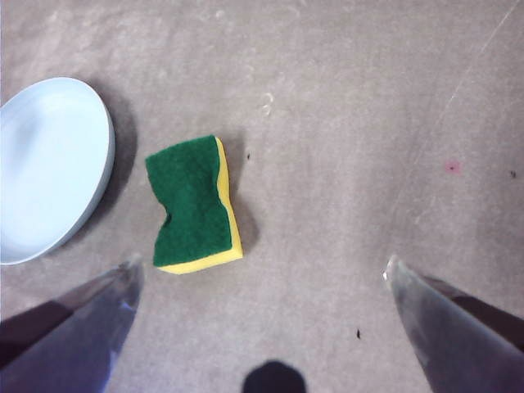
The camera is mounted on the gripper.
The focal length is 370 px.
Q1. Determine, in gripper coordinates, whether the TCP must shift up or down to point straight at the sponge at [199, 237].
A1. down

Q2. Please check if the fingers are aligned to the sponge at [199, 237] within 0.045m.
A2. no

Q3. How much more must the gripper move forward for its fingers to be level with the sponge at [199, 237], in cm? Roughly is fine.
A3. 13cm

